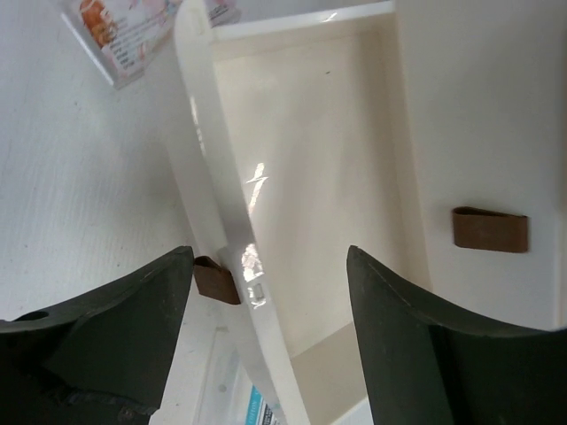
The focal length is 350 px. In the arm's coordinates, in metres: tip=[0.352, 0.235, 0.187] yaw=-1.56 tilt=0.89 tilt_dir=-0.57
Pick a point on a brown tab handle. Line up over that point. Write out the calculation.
Brown tab handle: pixel (215, 279)
Where the gripper would land: (246, 246)
Error right in the image ≈ -0.006 m
Error up in the image ≈ -0.023 m
Image right, in the arm's axes = (cos(yaw), sin(yaw)) = (cos(-1.56), sin(-1.56)) = (0.011, -1.000)
Image up, in the arm's axes = (-sin(yaw), cos(yaw)) = (1.000, 0.011)
Move = error right * image right + error up * image up = -0.006 * (0.011, -1.000) + (-0.023) * (1.000, 0.011) = (-0.023, 0.006) m
Goal = tip + move = (0.352, 0.235) + (-0.023, 0.006) = (0.329, 0.241) m
Length of the move = sqrt((-0.023)^2 + 0.006^2) = 0.024 m
Lined up already (within 0.02 m)? 0.024 >= 0.02, so no
